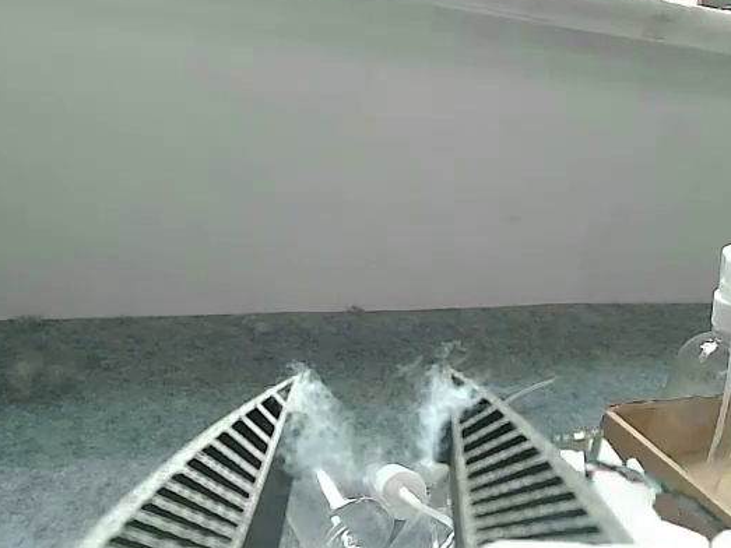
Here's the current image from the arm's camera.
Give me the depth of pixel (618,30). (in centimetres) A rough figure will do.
50 cm
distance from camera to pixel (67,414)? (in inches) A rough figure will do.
14 in
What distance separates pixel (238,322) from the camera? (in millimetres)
489 mm
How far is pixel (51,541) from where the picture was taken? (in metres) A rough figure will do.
0.27 m
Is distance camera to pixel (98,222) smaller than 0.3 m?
No
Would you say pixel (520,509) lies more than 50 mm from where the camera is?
Yes
